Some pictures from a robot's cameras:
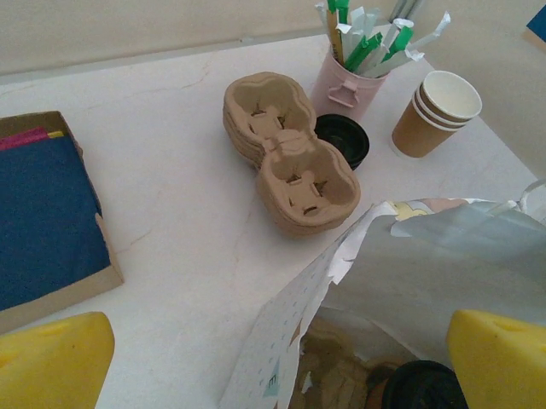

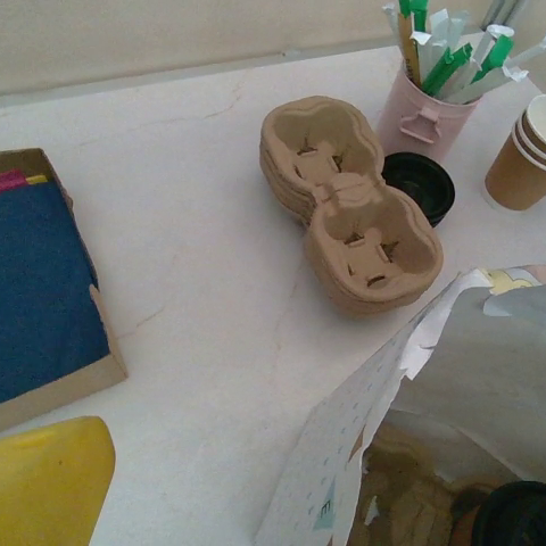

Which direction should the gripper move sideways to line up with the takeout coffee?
right
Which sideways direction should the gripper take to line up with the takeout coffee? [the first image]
right
